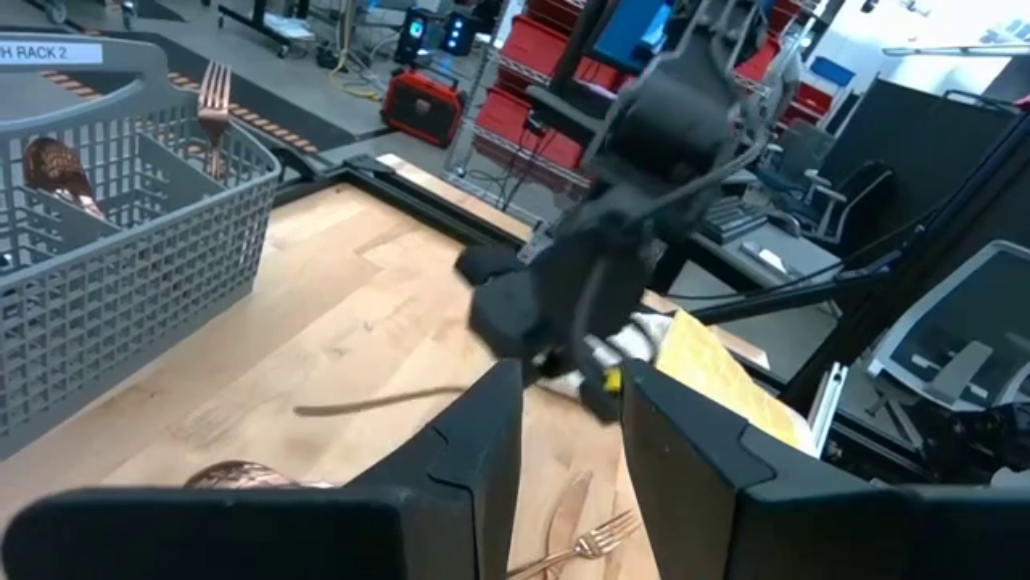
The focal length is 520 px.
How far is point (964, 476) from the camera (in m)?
0.720
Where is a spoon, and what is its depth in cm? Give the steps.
Position in the image: (52, 166)
Edges: (57, 195), (75, 153)
Apparent size = √((75 − 57)² + (195 − 153)²) = 46 px
Real size ≈ 3.0 cm
Depth = focal length × real size / apparent size = 520 × 3.0 / 46 = 33.9 cm
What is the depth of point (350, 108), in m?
3.626
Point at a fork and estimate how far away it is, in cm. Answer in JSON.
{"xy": [216, 99], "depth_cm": 44.1}
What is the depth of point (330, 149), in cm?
295.5
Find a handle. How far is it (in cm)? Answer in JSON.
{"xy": [387, 400], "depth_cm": 46.9}
